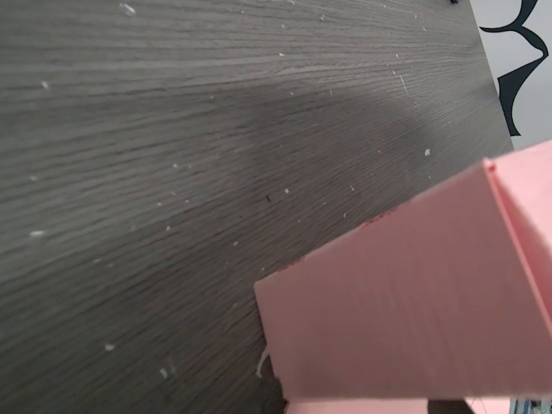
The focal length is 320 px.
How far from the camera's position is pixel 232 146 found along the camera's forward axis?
0.14 metres

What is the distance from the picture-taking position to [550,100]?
49.3 centimetres

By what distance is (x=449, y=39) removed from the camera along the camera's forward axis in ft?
1.26

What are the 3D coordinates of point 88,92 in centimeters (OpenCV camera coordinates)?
(-5.4, -3.2, 11.1)

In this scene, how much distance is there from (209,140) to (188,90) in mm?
18

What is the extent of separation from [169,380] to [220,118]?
8.9 centimetres

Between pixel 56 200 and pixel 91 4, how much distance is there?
0.06 meters

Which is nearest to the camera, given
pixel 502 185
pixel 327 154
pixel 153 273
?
pixel 502 185

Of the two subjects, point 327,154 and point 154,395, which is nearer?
point 154,395

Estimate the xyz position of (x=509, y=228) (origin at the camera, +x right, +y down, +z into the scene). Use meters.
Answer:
(0.046, 0.004, 0.056)

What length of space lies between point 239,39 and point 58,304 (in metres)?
0.12

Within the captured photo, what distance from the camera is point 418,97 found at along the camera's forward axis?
27.2 cm

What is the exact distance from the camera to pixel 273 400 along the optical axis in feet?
0.29

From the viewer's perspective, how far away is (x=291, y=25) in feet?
0.58

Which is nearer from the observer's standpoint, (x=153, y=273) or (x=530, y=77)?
(x=153, y=273)

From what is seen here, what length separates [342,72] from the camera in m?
0.20

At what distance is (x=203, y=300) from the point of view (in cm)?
11.9

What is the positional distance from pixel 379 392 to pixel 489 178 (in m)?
0.06

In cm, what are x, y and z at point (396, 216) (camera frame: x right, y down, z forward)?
(3.2, 0.2, 7.9)

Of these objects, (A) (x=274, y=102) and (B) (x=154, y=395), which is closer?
(B) (x=154, y=395)

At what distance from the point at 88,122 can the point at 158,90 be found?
0.083 feet

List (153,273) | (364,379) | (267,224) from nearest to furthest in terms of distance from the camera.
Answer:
(364,379), (153,273), (267,224)

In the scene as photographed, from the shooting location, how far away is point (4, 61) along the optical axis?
101 millimetres
